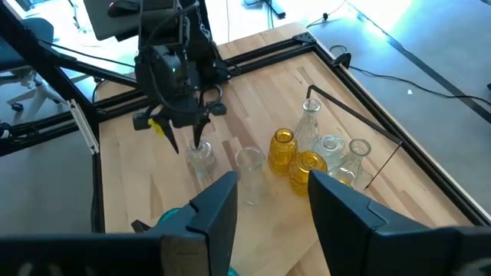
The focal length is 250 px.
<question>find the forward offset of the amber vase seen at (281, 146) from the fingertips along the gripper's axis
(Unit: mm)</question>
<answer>approximately 348 mm</answer>
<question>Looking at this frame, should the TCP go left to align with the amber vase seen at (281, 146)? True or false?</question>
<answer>false</answer>
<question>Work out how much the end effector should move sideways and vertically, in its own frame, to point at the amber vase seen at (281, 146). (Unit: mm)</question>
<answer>right 49 mm; down 127 mm</answer>
